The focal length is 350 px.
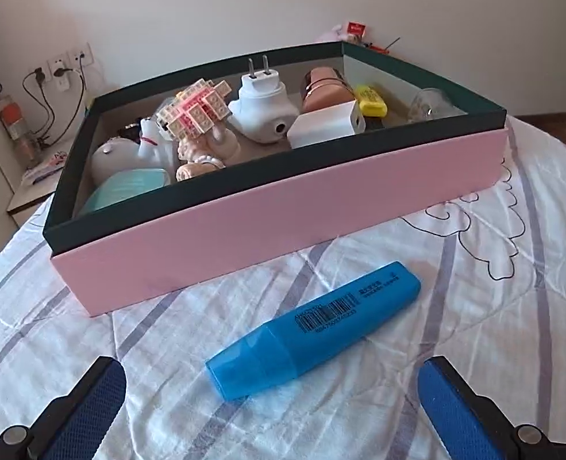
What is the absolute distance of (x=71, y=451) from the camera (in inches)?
2.42

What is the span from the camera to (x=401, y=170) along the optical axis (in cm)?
18.5

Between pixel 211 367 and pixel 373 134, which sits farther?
pixel 373 134

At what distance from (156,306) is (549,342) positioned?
0.197 meters

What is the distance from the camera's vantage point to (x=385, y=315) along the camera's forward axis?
14.7 centimetres

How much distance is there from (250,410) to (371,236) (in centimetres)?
11.5

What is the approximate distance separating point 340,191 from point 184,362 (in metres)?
0.112

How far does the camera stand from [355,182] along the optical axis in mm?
179

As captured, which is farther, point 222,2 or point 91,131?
point 222,2

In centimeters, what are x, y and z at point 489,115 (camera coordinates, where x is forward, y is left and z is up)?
(18.9, -13.1, 7.5)

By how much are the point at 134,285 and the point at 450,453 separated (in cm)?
15.7

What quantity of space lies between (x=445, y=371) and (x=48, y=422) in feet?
0.356

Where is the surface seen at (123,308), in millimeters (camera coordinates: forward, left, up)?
(170, 84, -40)

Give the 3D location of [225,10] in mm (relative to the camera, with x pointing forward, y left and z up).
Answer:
(1114, 201, 813)

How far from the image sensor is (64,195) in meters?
0.172

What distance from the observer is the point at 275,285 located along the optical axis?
174 mm

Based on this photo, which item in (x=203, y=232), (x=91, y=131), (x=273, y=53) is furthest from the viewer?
(x=273, y=53)

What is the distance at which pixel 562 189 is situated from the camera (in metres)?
0.209

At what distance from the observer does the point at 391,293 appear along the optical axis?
0.151m

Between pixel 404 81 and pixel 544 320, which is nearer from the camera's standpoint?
pixel 544 320

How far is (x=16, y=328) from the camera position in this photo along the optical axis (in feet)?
0.525

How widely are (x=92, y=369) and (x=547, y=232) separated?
9.68 inches

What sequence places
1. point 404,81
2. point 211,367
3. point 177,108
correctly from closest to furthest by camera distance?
point 211,367, point 177,108, point 404,81
